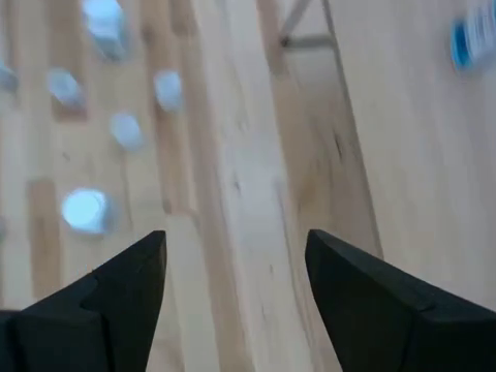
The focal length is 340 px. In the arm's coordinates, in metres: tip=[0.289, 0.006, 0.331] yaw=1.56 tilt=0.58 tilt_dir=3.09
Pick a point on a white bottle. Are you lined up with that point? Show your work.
White bottle: pixel (495, 27)
Going straight down, the gripper lands at: (207, 259)
Error right in the picture: about 0.243 m
Error up in the picture: about 0.196 m
Picture right, in the arm's axes = (cos(yaw), sin(yaw)) = (cos(1.56), sin(1.56)) = (0.011, 1.000)
Picture up, in the arm's axes = (-sin(yaw), cos(yaw)) = (-1.000, 0.011)
Move = error right * picture right + error up * picture up = 0.243 * (0.011, 1.000) + 0.196 * (-1.000, 0.011) = (-0.193, 0.245) m
Goal = tip + move = (0.289, 0.006) + (-0.193, 0.245) = (0.096, 0.251) m
Length of the move = sqrt((-0.193)^2 + 0.245^2) = 0.312 m
Lined up (within 0.02 m)? 0.312 >= 0.02, so no
